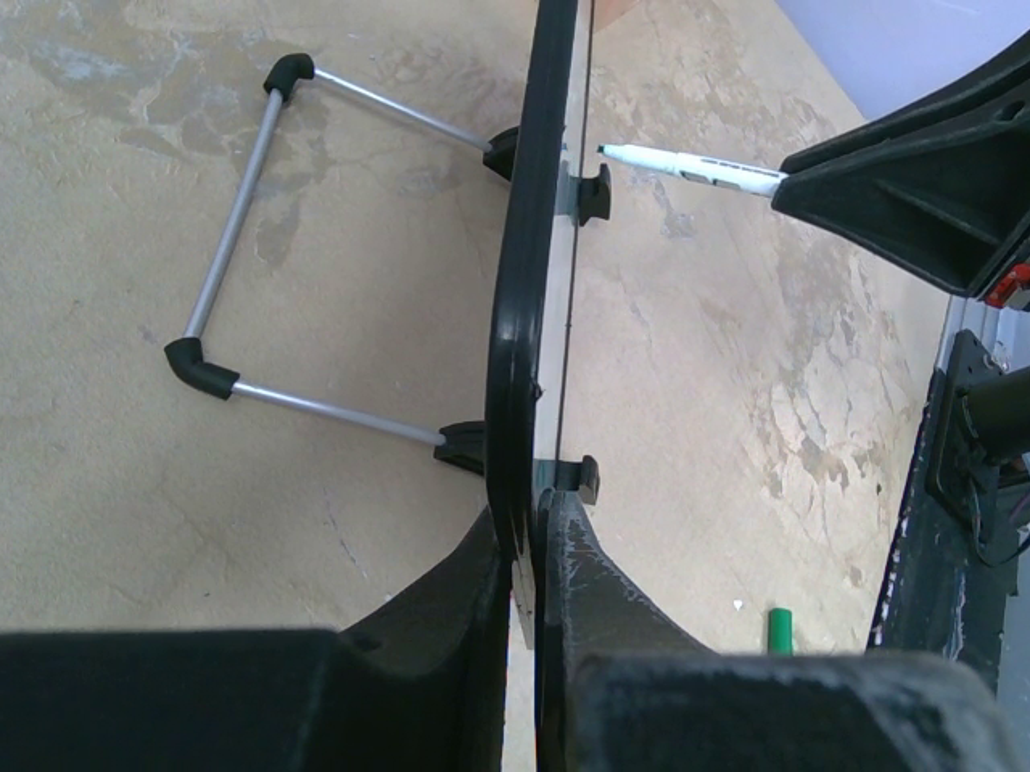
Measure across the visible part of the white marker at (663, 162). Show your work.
Actual size ≈ 7.2 cm
Edge pixels: (598, 149), (778, 185)
Size in the image = √((778 − 598)² + (185 − 149)²) = 184 px
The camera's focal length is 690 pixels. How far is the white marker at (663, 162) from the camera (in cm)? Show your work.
Depth = focal length × actual size / size in the image = 690 × 7.2 / 184 = 27.0 cm
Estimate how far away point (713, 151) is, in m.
0.487
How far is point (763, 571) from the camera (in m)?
0.373
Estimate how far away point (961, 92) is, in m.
0.239
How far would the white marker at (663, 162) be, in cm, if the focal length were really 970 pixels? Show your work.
Depth = focal length × actual size / size in the image = 970 × 7.2 / 184 = 38.0 cm
